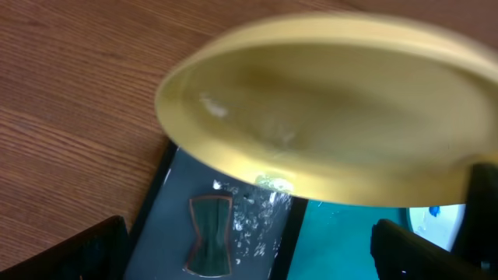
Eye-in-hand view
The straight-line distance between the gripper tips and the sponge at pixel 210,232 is 24 centimetres.
